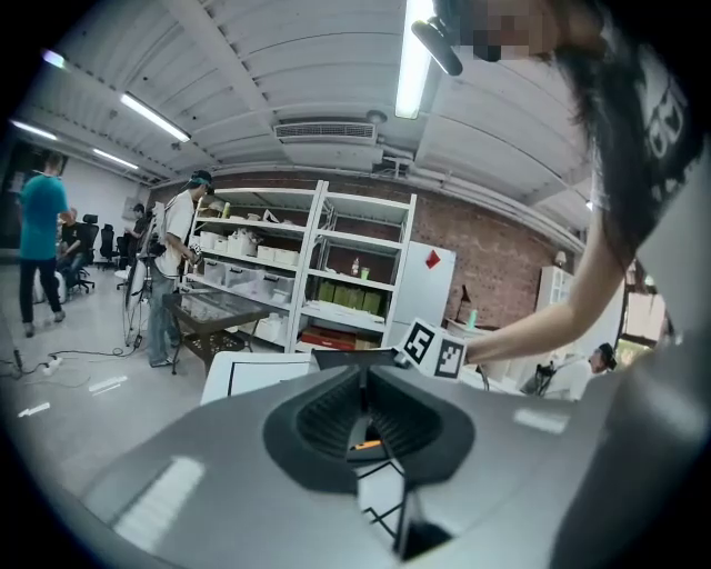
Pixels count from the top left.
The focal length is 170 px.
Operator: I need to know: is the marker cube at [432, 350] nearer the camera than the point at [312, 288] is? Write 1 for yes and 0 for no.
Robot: 1
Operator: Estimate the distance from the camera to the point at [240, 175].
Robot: 250 centimeters
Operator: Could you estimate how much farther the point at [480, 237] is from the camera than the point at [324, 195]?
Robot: 50 centimeters
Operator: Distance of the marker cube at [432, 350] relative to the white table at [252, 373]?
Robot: 39 centimeters
